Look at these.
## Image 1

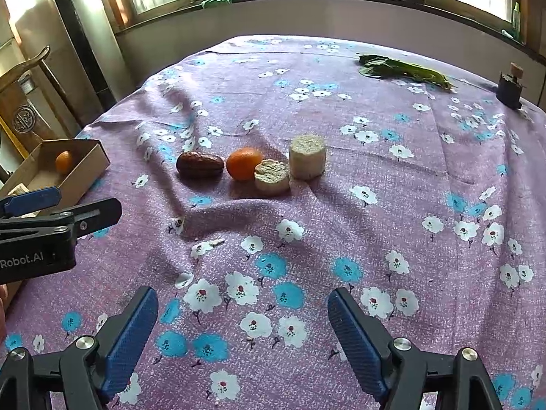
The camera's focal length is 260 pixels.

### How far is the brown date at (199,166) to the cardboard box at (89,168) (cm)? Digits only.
16.0

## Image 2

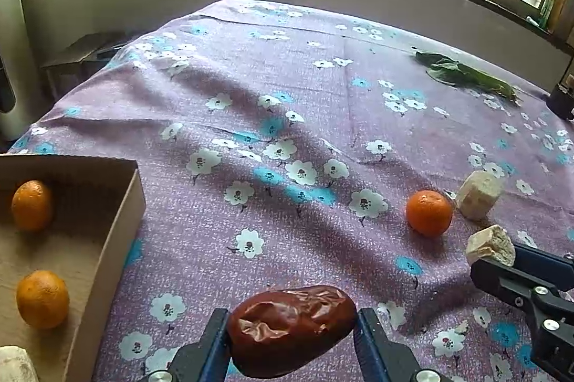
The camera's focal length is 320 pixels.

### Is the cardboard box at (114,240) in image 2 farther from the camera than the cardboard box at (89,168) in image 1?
no

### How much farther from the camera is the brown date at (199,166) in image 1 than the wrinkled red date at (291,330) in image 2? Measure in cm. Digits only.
15.4

